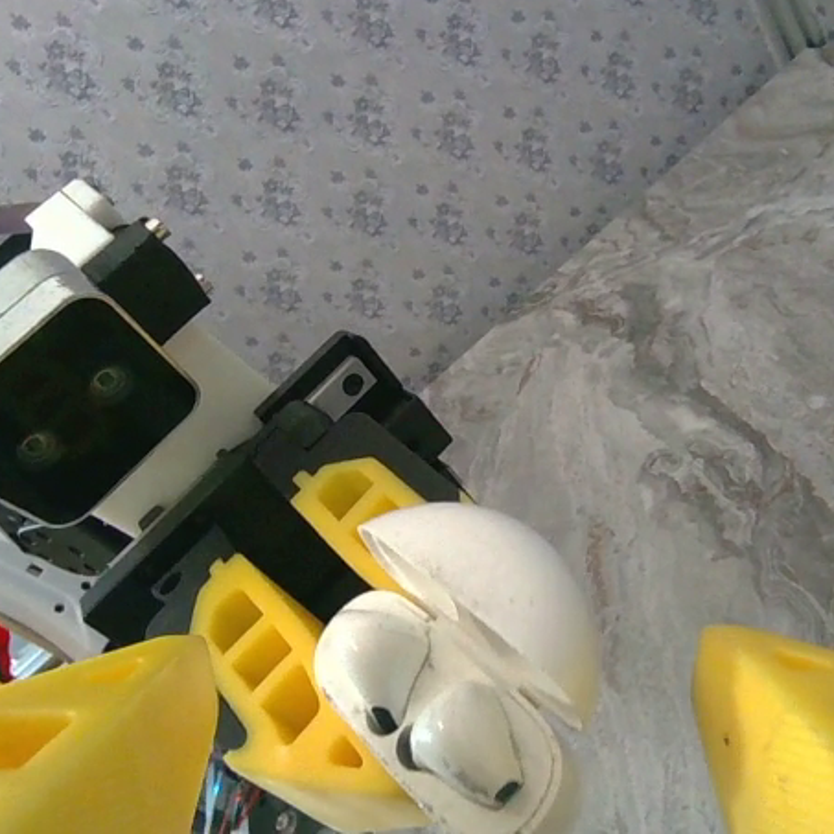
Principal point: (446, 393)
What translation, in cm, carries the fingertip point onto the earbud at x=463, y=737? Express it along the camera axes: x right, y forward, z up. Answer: (0.1, 0.5, -1.2)
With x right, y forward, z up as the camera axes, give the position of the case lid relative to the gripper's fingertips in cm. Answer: (0.3, 0.8, 1.1)
